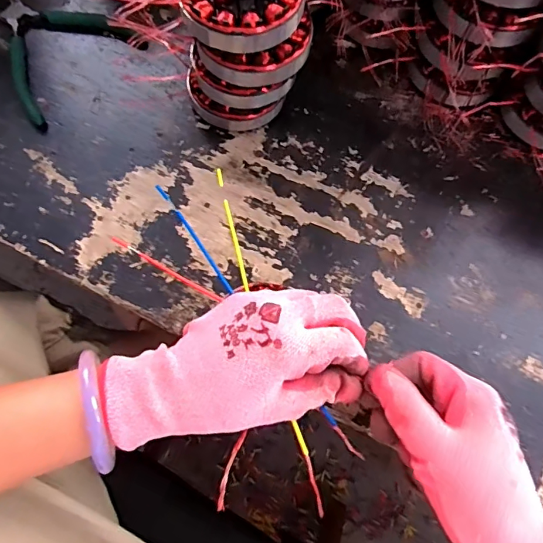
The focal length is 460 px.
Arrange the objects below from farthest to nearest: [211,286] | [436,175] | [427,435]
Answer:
[436,175] > [211,286] > [427,435]

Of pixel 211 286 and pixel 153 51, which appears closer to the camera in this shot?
pixel 211 286

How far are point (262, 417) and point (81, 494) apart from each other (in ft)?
0.908

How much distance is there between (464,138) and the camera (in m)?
0.404

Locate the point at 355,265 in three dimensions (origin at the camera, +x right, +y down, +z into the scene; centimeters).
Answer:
(6.6, -0.8, 37.0)

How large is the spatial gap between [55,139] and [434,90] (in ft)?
1.117

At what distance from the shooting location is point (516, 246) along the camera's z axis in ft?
1.250

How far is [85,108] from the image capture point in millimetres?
394

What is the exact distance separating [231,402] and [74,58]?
35.1 centimetres

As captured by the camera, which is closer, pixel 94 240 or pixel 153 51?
pixel 94 240

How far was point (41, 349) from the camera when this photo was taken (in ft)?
1.468

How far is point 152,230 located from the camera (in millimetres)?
369

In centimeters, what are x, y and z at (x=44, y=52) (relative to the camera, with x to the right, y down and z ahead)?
(-21.8, -21.2, 40.4)

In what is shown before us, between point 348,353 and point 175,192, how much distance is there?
0.197 meters

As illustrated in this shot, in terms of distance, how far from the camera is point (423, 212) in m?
0.386

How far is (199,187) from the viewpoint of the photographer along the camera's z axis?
0.383 metres

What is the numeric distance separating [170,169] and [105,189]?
5.7 centimetres

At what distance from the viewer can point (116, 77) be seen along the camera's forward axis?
0.403 metres

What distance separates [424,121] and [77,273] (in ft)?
1.073

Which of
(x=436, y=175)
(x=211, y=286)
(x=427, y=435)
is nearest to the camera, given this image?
(x=427, y=435)

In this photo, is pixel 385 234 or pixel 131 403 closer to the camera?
pixel 131 403

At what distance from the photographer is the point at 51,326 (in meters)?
0.479

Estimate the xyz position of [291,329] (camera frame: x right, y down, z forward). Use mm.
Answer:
(11, 30, 267)
